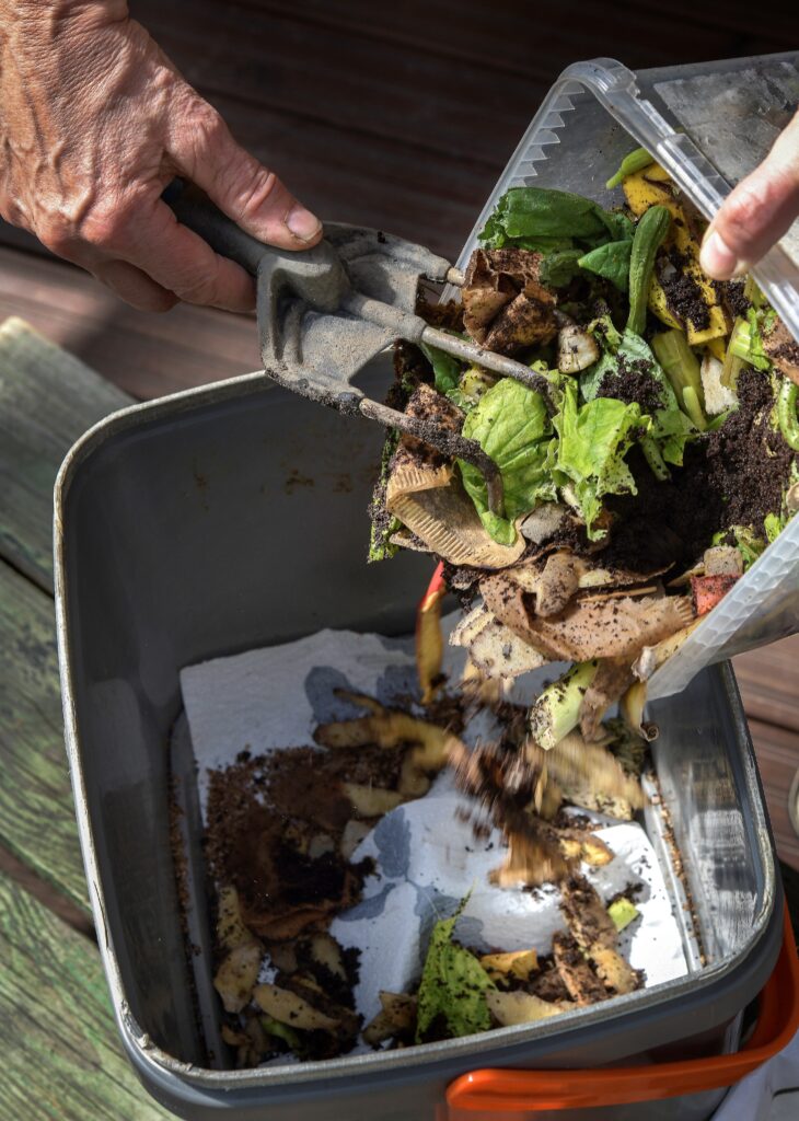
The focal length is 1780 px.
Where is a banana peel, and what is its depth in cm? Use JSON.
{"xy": [685, 242], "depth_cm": 75.7}
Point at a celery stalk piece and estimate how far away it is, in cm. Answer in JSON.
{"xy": [680, 368], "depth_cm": 76.8}
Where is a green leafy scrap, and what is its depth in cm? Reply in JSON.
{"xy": [510, 452], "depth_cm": 75.5}
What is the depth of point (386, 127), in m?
1.125
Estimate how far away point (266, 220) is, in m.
0.747
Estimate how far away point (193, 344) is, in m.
1.053
